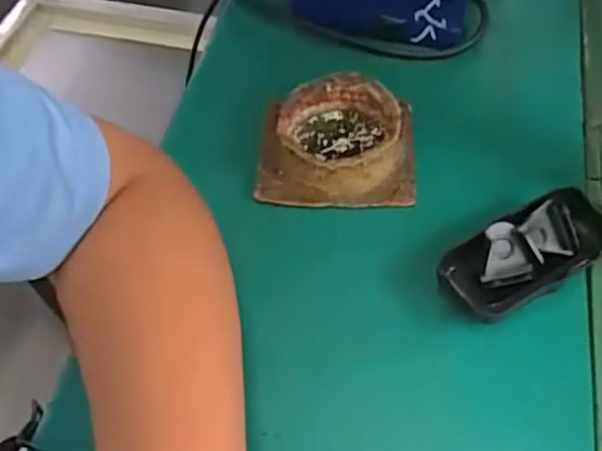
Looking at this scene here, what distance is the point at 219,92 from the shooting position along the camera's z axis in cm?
69.1

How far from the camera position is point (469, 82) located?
1.969 feet

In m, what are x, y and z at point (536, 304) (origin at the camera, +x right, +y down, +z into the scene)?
(0.139, 0.047, 0.369)

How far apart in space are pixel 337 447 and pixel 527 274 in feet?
0.524

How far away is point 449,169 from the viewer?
27.31 inches

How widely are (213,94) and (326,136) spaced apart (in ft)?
0.854

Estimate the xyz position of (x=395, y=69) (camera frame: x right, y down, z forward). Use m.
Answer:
(0.081, -0.133, 0.543)

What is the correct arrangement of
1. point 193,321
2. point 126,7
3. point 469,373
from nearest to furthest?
point 193,321 → point 469,373 → point 126,7

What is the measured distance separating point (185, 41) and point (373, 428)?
65.7cm

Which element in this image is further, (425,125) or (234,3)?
(425,125)

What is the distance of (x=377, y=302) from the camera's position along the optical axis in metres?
0.413

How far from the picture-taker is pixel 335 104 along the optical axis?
1.577 feet

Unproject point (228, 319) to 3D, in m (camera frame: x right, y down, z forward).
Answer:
(-0.036, 0.047, 0.321)

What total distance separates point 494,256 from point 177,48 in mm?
654

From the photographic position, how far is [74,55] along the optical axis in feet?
3.210

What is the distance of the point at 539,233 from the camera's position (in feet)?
1.319

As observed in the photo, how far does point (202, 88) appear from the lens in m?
0.690

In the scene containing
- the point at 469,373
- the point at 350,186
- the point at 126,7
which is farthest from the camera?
the point at 126,7

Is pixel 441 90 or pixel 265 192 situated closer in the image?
pixel 265 192

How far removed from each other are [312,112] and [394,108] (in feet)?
0.234

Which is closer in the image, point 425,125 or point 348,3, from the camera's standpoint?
point 348,3

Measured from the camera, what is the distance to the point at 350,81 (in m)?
0.458

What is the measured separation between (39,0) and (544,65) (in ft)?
2.362
